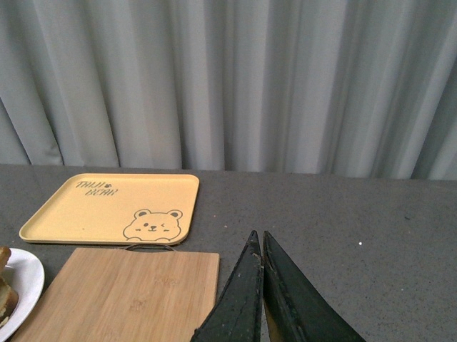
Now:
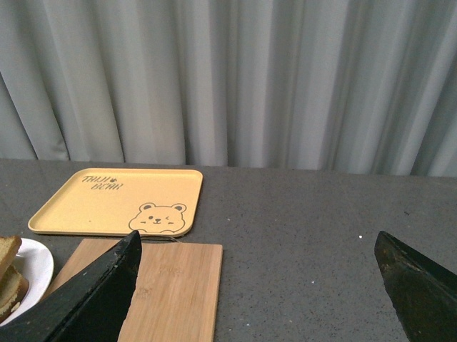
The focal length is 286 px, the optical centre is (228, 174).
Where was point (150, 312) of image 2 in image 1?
[144, 326]
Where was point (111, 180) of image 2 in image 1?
[106, 186]
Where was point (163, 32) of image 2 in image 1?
[158, 34]
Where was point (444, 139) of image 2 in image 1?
[444, 142]
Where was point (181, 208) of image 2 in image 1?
[177, 214]
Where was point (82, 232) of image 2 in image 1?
[75, 241]
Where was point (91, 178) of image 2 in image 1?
[85, 183]
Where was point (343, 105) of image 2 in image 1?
[341, 108]
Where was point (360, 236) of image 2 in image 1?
[359, 243]
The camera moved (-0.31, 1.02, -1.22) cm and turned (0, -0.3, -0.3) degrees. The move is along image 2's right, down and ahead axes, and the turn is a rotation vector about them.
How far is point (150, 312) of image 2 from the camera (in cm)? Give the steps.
In image 1: (144, 326)
Lens distortion: small
With the camera's turn undone = (144, 326) rotated by (0, 0.3, 0.3) degrees = (145, 325)
Parallax in y = 325 - 312 = 13 px
Pixels from centre = 325 - 174 = 151 px
Depth = (focal length · move down - pixels from centre · move ahead) / parallax = (286 · 1.02 - 151 · (-1.22)) / 13 = (291.72 - (-184.22)) / 13 = 475.94 / 13 = 36.6 cm
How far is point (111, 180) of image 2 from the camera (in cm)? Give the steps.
In image 1: (106, 186)
Lens distortion: small
With the camera's turn undone = (106, 186) rotated by (0, 0.3, 0.3) degrees = (108, 185)
Parallax in y = 185 - 180 = 5 px, too small to triangulate
Depth by eye ≈ 66.2 cm
